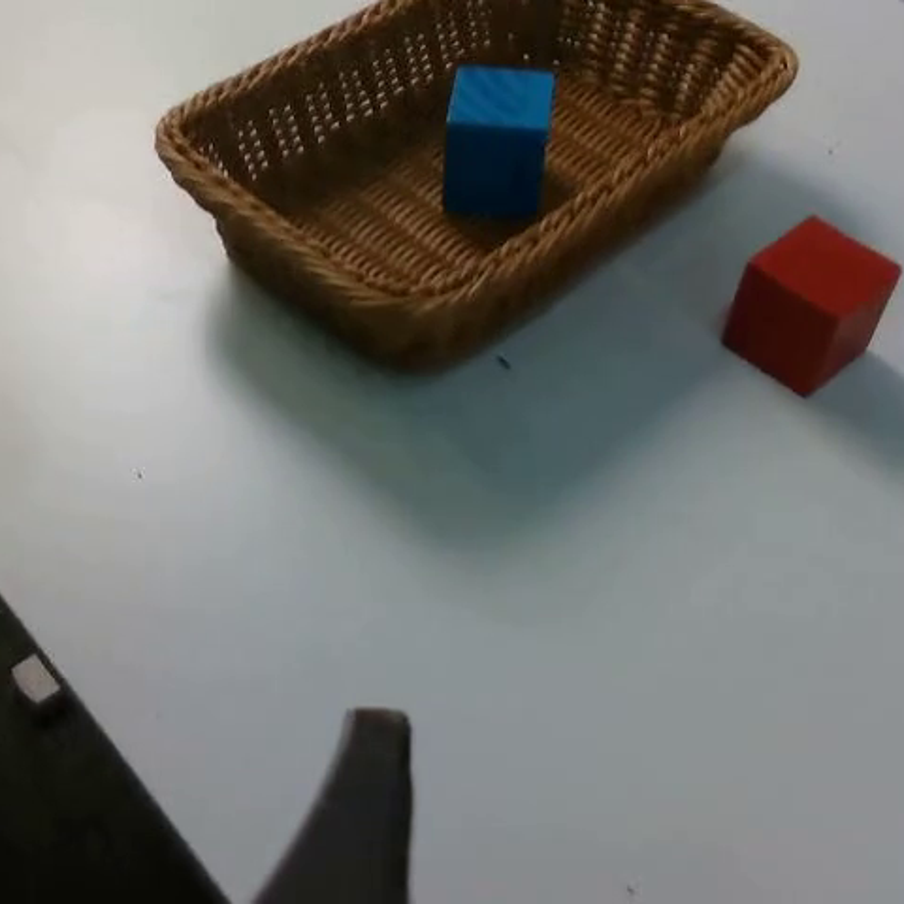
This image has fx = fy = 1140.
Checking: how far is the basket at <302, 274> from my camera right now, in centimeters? Depth: 50 centimeters.
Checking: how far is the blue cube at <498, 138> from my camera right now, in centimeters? Depth: 56 centimeters.
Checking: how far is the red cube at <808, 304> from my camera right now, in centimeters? Depth: 50 centimeters.
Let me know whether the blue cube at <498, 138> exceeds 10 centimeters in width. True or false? False.
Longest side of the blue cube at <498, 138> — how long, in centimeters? My estimate is 7 centimeters.
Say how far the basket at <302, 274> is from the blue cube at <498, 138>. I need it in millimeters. Around 136 millimeters, point to point.
